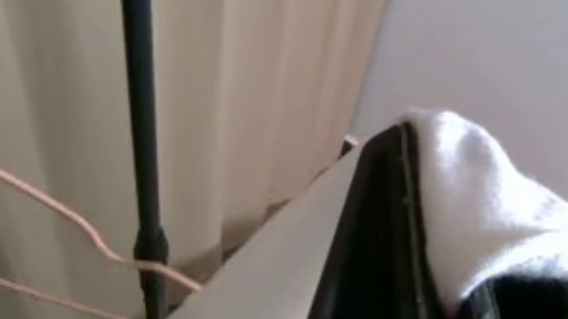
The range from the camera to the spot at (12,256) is 86.3 centimetres.
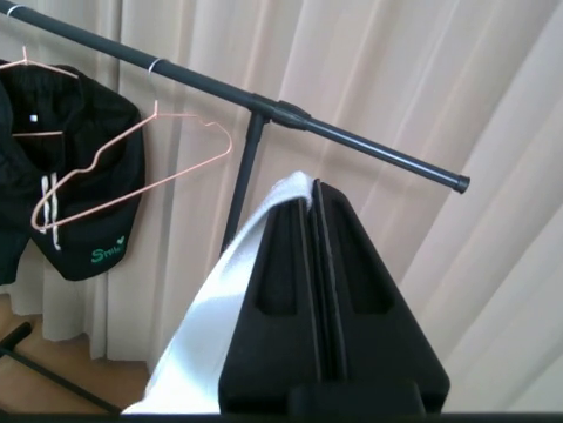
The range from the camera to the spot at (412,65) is 66.3 centimetres.
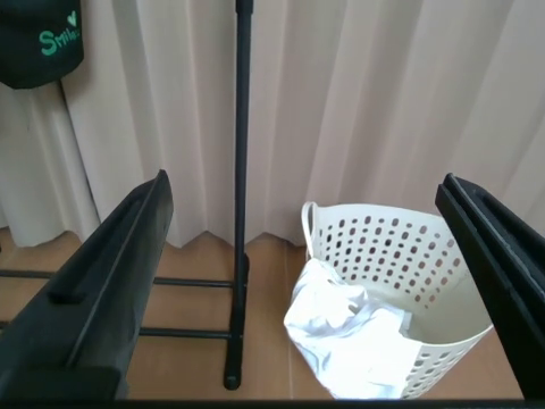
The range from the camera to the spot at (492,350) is 96.2 centimetres.
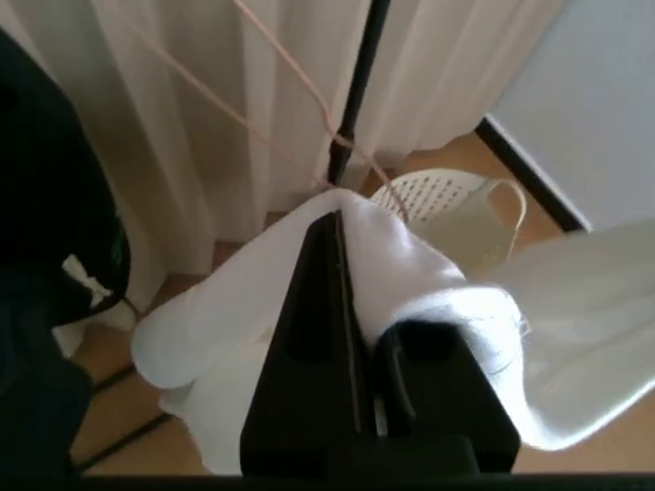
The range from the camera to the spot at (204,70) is 73.5 centimetres.
